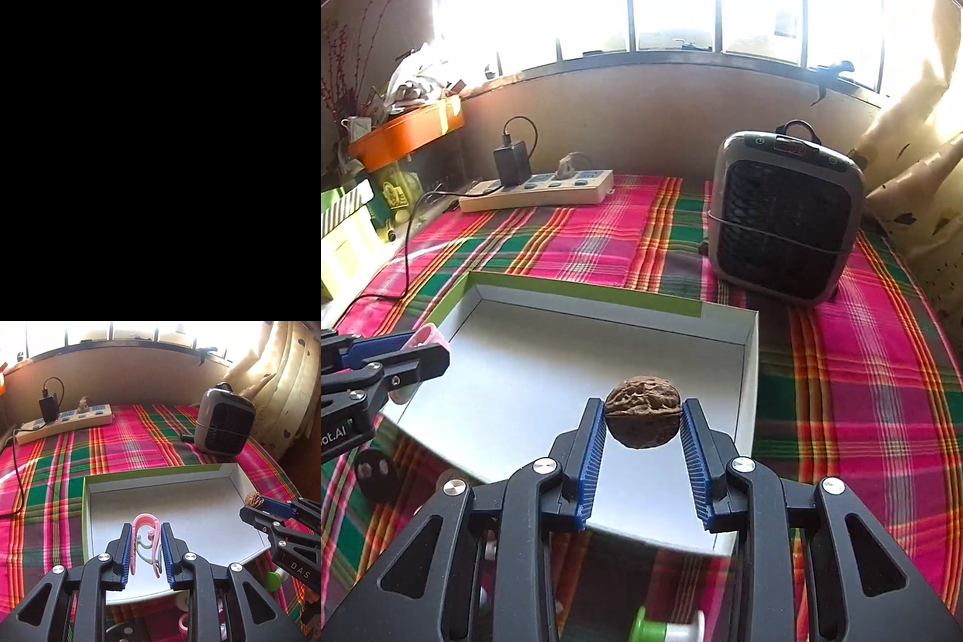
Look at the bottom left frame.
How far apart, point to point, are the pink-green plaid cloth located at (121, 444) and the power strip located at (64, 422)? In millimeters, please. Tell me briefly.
About 156 millimetres apart.
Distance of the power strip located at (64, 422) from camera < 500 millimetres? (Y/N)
Y.
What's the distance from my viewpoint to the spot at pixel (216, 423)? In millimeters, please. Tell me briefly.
The spot at pixel (216, 423) sits about 244 millimetres away.
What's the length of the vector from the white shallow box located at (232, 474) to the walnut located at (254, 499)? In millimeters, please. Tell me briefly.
That's roughly 113 millimetres.
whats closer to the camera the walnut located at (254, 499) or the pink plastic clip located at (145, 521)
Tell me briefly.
It looks like the pink plastic clip is nearer.
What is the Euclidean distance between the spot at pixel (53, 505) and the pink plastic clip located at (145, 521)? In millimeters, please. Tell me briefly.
Close to 148 millimetres.
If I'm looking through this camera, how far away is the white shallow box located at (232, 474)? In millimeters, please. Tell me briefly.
251 millimetres from the camera.
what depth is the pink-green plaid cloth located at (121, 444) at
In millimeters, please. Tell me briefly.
That's 278 millimetres.
